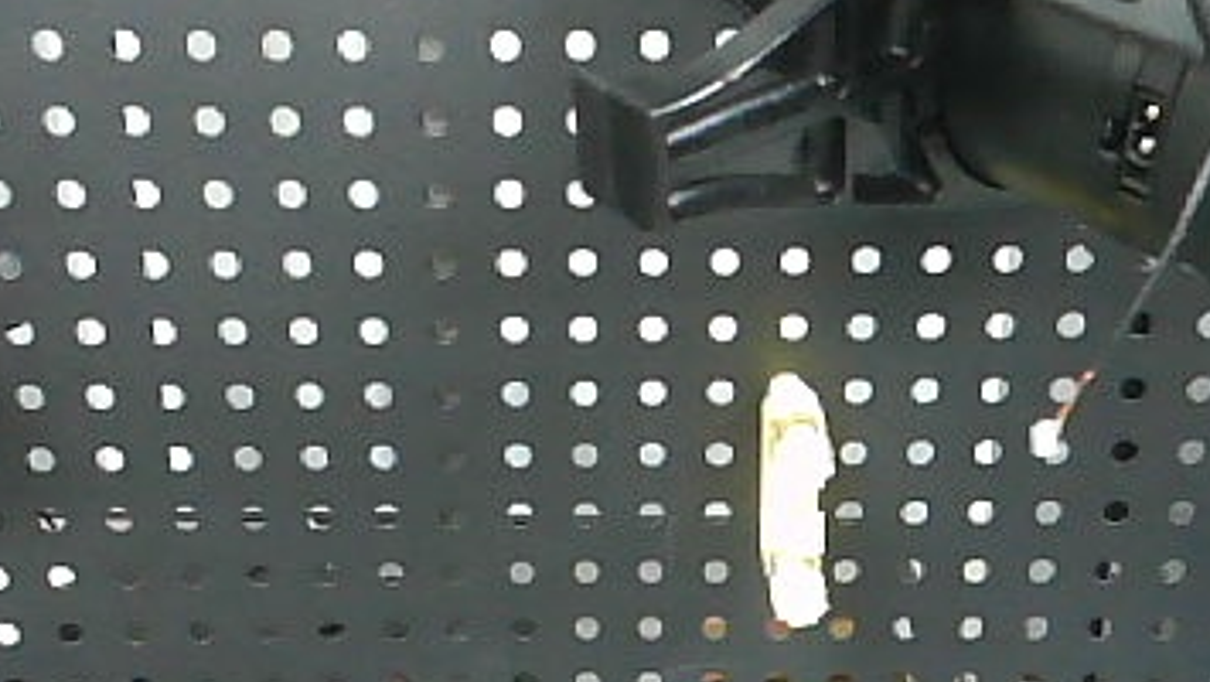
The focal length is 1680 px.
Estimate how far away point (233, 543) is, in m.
0.402
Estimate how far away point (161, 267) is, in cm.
37.0
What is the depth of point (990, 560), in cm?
40.5
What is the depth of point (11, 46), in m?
0.352
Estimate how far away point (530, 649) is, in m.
0.418
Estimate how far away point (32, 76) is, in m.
0.356
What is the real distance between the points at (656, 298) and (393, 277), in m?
0.059
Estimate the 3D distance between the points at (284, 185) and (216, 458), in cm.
6.7
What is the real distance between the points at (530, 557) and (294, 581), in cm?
5.7
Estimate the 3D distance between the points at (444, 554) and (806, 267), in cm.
11.1
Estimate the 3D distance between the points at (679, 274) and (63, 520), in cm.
15.7
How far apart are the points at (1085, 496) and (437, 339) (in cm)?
15.7
